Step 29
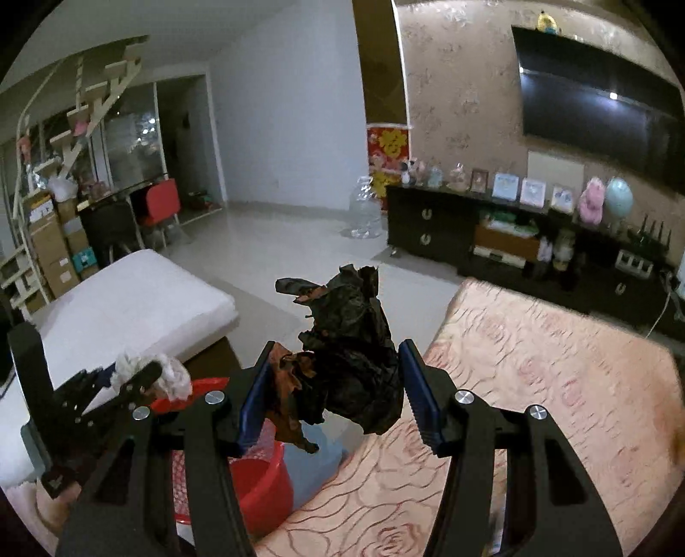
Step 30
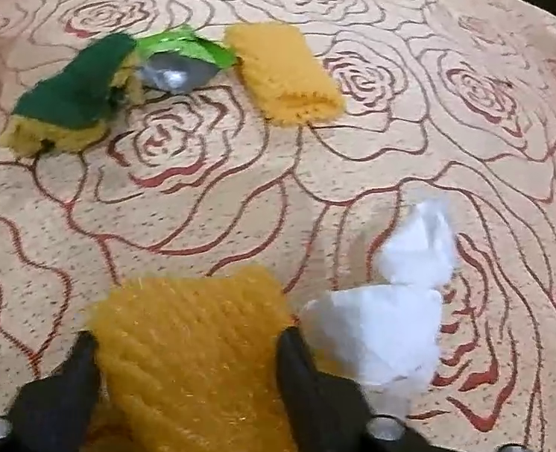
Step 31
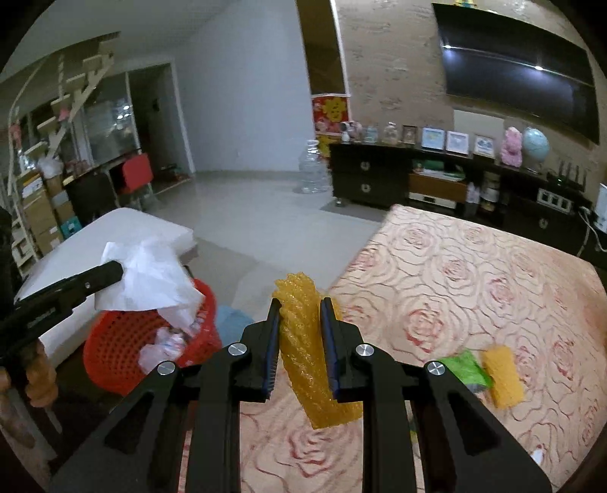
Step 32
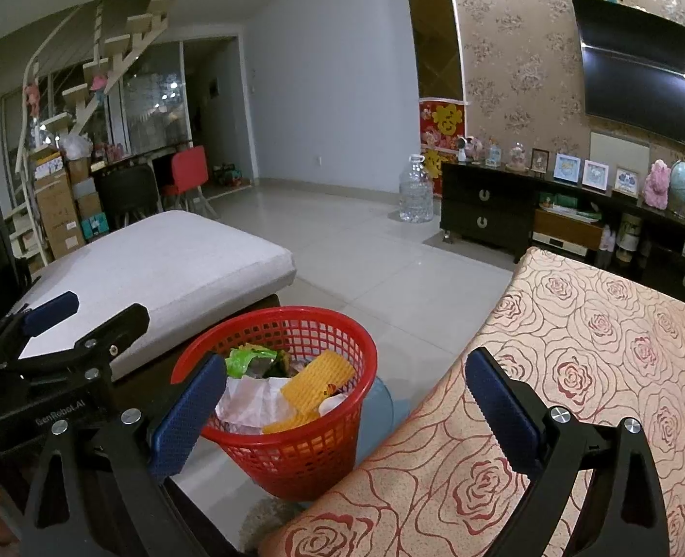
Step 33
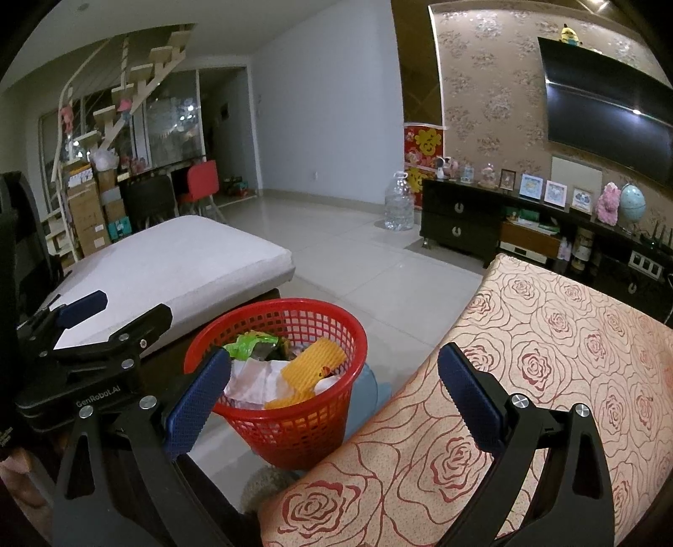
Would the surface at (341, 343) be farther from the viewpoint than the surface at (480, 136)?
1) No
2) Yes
1
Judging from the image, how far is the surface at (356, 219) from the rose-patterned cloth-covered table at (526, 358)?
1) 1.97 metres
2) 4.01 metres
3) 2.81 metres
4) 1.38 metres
1
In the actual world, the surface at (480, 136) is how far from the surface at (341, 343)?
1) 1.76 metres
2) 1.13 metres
1
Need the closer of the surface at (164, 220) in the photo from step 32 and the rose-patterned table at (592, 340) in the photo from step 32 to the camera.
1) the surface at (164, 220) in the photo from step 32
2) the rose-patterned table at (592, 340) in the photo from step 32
2
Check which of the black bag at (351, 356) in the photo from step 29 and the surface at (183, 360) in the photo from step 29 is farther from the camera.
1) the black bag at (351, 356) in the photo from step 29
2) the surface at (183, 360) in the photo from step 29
2
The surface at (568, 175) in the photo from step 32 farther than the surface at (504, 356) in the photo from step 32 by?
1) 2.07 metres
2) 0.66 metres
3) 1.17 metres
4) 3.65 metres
2
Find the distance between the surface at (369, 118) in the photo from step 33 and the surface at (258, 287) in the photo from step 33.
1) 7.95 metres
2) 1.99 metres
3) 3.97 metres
2
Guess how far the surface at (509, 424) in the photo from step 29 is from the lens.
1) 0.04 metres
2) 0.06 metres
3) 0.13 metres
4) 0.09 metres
2
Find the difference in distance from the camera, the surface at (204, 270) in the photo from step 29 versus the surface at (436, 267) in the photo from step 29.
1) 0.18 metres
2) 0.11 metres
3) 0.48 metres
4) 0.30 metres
4
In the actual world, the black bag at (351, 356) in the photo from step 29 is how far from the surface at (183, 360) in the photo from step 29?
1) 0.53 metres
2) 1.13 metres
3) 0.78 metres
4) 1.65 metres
1
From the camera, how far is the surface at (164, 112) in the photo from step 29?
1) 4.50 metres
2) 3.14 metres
2
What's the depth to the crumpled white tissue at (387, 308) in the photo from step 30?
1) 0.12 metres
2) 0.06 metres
1
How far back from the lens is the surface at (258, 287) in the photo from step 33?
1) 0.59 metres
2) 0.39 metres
1
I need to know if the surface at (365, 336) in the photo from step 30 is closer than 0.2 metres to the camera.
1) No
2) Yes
2
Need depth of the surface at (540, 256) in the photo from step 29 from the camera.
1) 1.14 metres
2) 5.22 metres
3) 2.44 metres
1
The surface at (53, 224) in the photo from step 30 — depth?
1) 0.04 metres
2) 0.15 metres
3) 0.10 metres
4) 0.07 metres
2
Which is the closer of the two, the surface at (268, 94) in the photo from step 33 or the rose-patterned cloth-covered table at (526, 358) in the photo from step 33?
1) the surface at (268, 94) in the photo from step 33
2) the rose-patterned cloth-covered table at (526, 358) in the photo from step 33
2
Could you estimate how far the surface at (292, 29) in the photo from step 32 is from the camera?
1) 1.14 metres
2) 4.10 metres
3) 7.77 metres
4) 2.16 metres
4
